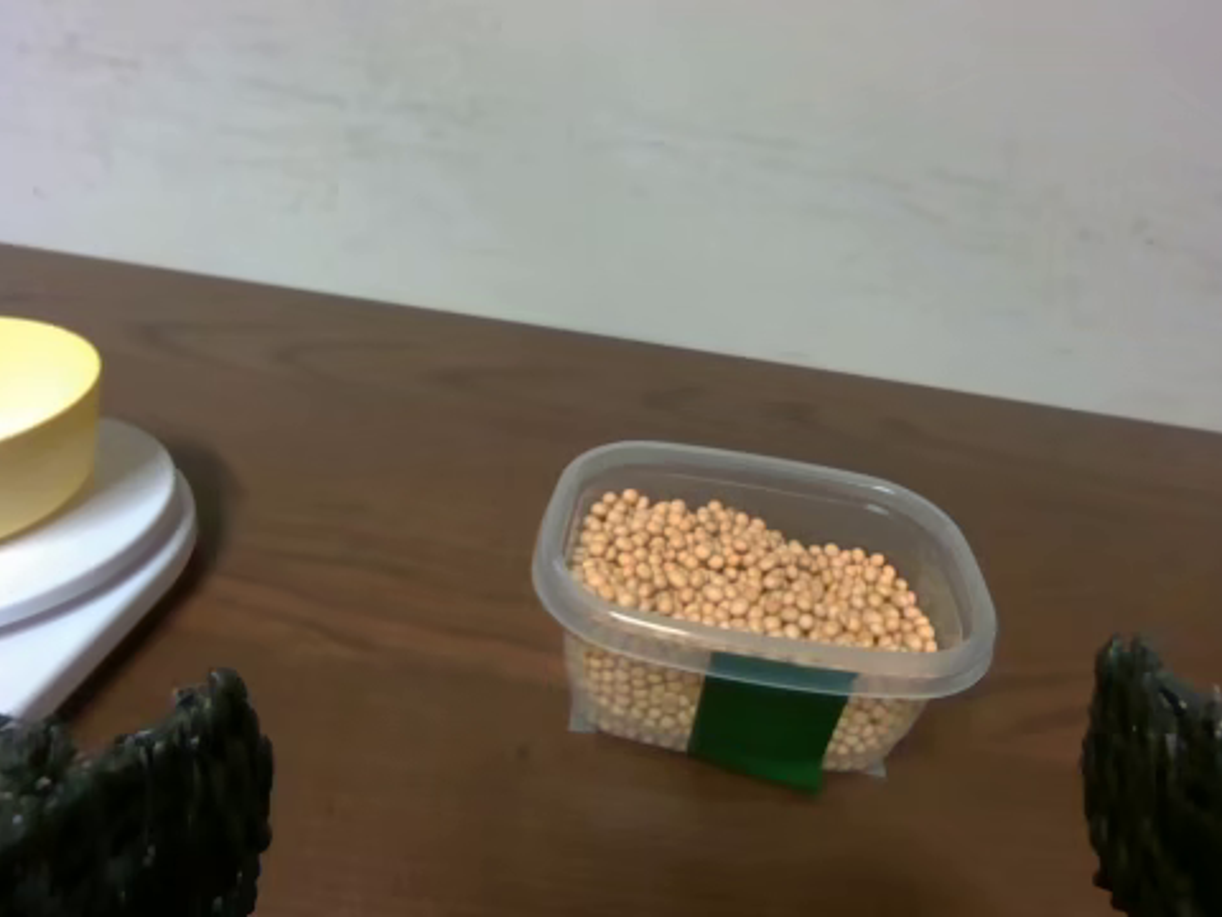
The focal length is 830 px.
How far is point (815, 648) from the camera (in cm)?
25.4
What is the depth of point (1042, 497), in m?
0.518
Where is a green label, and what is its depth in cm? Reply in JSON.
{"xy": [762, 727], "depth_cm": 27.7}
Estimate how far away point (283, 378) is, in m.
0.500
